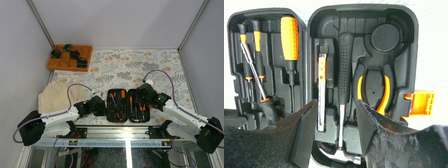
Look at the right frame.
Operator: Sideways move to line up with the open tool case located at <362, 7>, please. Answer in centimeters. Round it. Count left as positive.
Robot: -3
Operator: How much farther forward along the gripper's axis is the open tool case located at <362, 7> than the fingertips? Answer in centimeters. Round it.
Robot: 10
